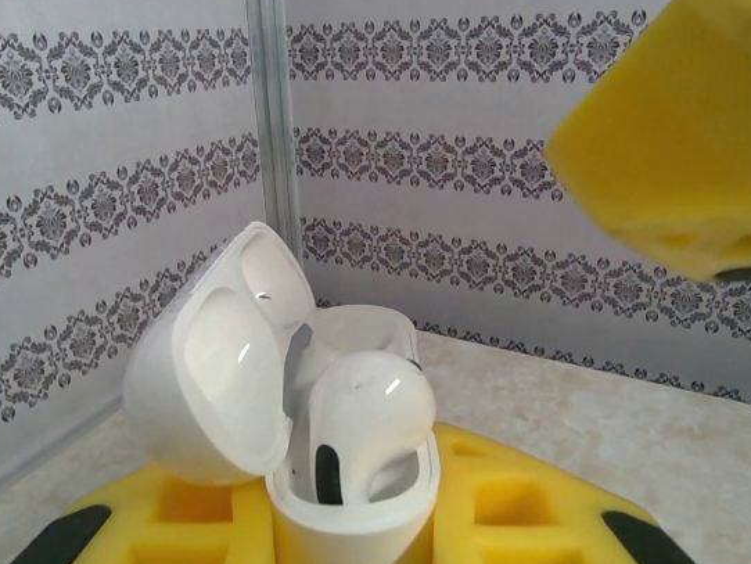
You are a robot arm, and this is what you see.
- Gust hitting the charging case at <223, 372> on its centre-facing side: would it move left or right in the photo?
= left
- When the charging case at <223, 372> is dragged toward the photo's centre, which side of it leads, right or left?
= right
